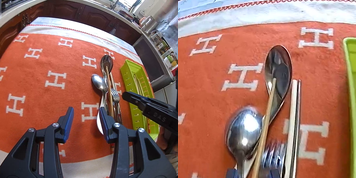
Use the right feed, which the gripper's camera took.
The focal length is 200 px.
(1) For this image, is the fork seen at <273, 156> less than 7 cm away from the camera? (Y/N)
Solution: N.
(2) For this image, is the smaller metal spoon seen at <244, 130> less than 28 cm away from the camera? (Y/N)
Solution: Y.
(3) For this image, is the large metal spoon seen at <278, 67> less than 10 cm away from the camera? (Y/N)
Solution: N.
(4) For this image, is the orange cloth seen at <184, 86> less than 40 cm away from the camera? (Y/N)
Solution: Y.
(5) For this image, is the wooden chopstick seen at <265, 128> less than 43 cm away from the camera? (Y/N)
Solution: Y.
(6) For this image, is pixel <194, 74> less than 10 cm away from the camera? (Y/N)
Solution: N.
